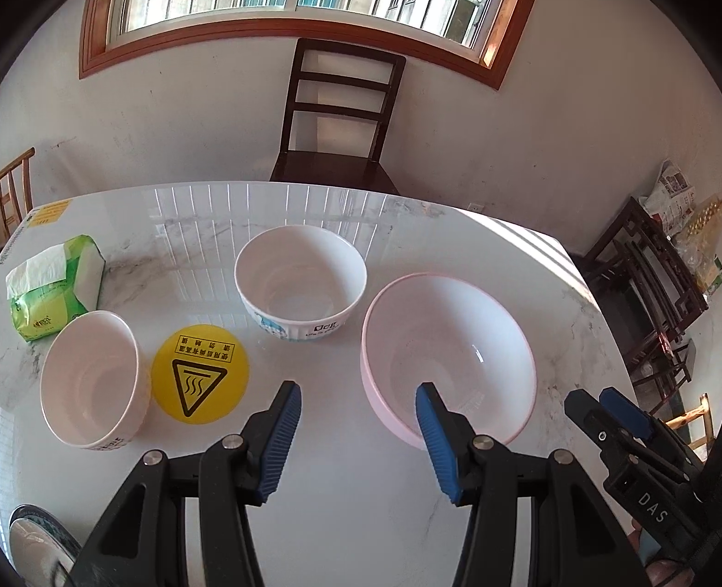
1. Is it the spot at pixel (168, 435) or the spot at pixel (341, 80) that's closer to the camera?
The spot at pixel (168, 435)
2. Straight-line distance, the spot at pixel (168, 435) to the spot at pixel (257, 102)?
93.5 centimeters
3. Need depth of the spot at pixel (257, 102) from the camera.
71.7 centimeters
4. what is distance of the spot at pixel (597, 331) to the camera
39.6 centimeters
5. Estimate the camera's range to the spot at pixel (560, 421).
26.1 centimeters
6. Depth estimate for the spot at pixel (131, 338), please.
15.8 centimeters
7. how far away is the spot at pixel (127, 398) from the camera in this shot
17.7 centimeters
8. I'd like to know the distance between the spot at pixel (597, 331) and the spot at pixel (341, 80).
95.0 centimeters
